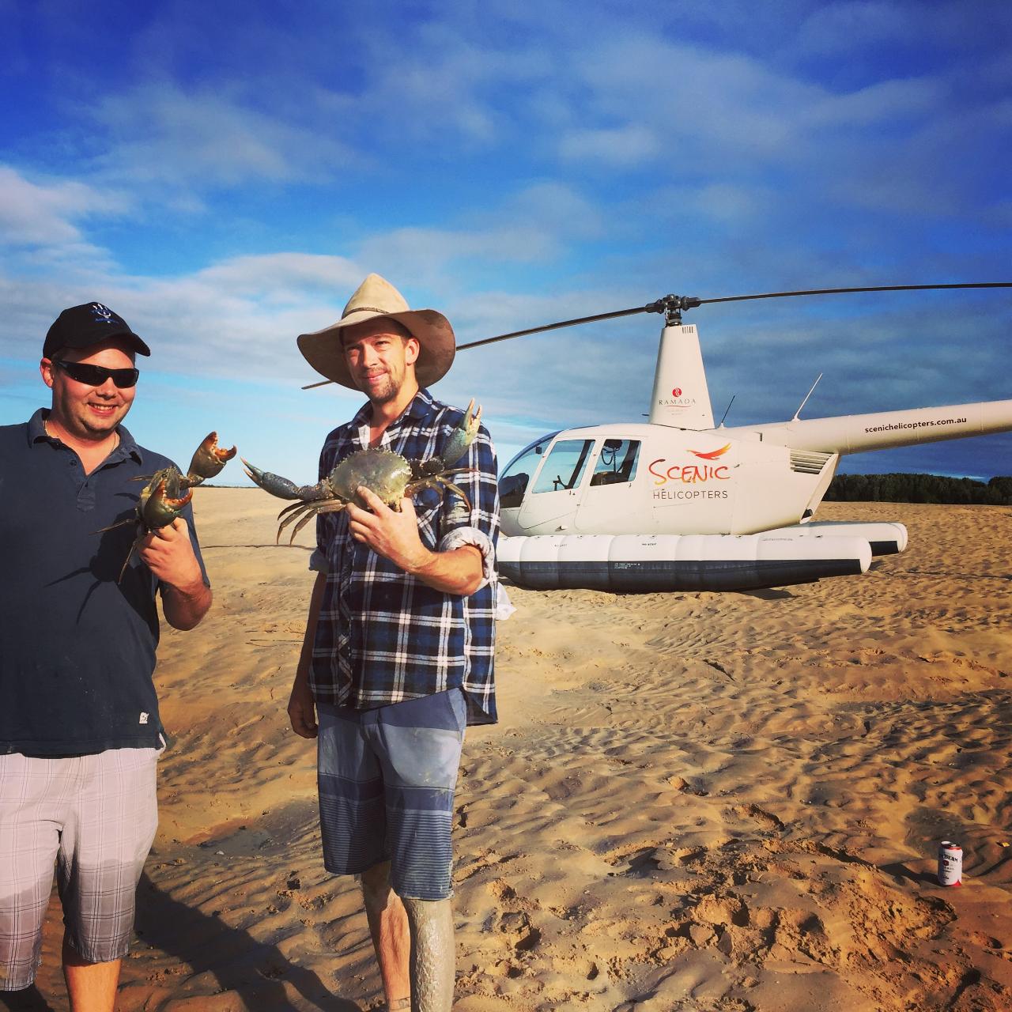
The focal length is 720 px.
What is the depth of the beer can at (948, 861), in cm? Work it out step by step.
Opposite edges: (950, 841), (949, 886)
Actual size ≈ 21.9 cm
Size in pixels = sqrt((950 - 949)^2 + (886 - 841)^2) = 45 px
Depth = focal length * actual size / size in pixels = 720 * 21.9 / 45 = 350.4 cm
